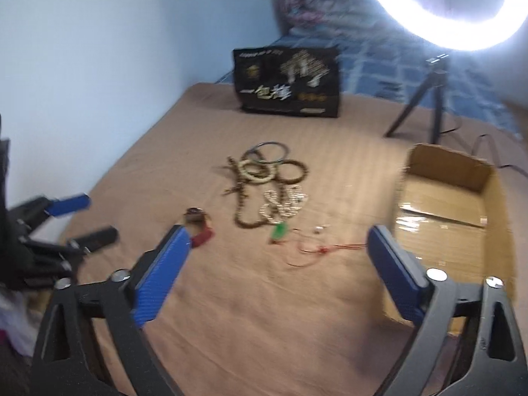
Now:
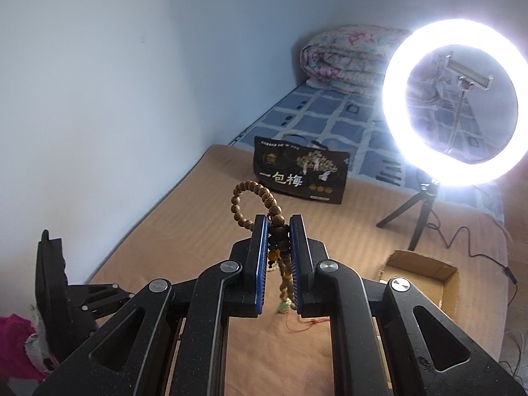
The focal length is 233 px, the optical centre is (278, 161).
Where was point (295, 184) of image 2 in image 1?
[282, 96]
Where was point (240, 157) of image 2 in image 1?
[222, 90]
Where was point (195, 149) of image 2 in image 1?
[173, 88]
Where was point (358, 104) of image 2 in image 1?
[347, 43]
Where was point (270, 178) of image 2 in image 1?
[253, 95]
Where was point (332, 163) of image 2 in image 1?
[322, 63]
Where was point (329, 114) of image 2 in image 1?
hidden
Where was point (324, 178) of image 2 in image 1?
[314, 84]
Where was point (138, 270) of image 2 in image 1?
[104, 217]
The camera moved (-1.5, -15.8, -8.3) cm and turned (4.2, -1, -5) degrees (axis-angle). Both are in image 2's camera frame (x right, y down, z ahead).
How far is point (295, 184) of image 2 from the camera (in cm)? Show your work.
Same point in image 1: (282, 96)
Lens distortion: small
Corrected for the turn = (282, 96) rotated by (-4.2, 1, 5) degrees = (291, 115)
Disparity in y = 115 - 184 = -69 px
Pixels from centre = 115 - 161 = -46 px
Depth = (focal length · move down - pixels from centre · move ahead) / disparity = (233 · (-15.8) - (-46) · (-8.3)) / (-69) = (-3681.4 - 381.8) / (-69) = -4063.2 / (-69) = 58.9 cm
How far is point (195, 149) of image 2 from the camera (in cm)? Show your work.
Same point in image 1: (173, 88)
Lens distortion: too large to triangulate
Estimated depth ≈ 72.5 cm
